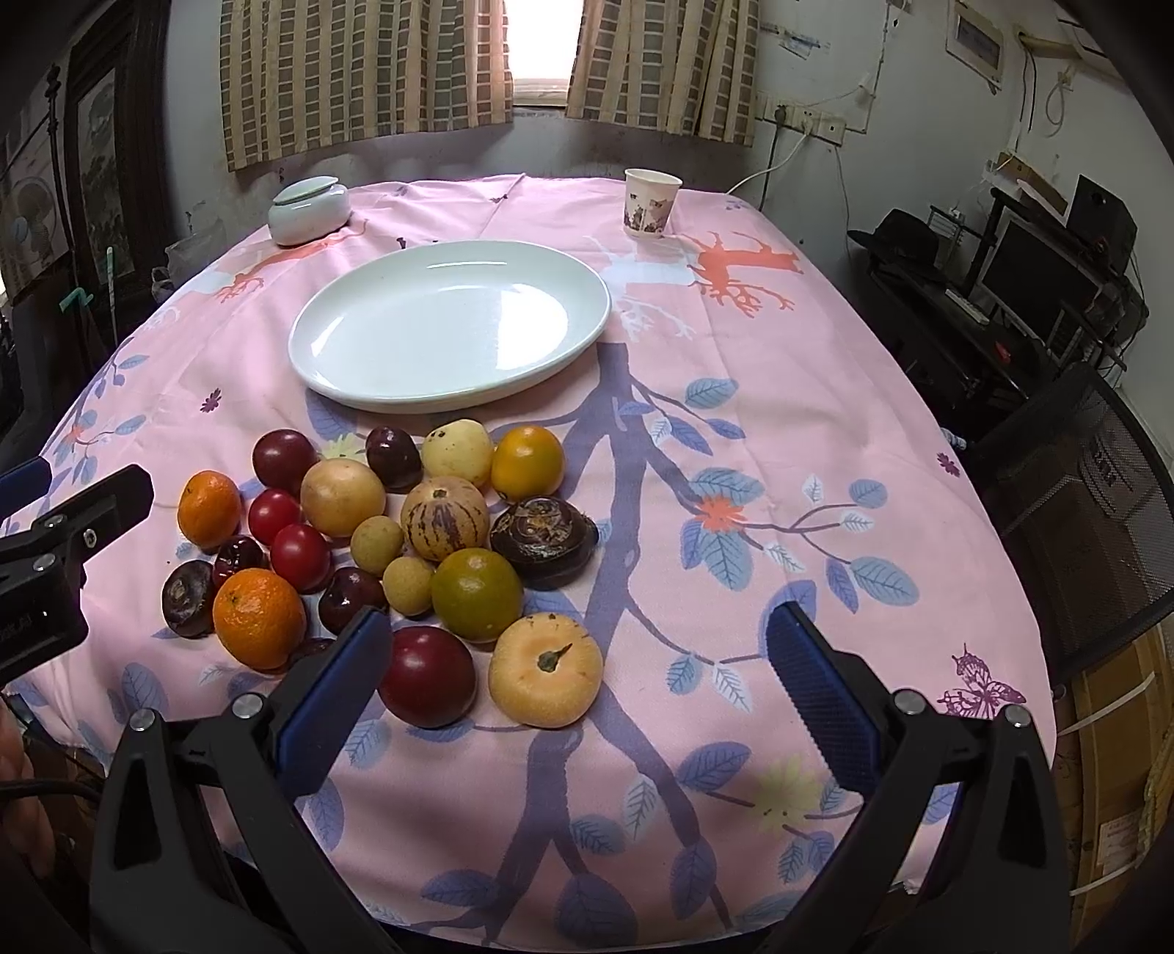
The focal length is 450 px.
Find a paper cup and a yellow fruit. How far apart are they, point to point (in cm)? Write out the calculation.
Paper cup: at (650, 194), depth ≈ 46.3 cm
Yellow fruit: at (527, 459), depth ≈ 22.0 cm
Difference in the image plane ≈ 35.2 cm
Depth difference = 46.3 − 22.0 = 24.3 cm
Distance = √(difference in the image plane² + depth difference²) = √(35.2² + 24.3²) = 42.8 cm
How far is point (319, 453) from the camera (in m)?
0.251
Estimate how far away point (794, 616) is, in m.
0.095
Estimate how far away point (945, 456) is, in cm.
27.8
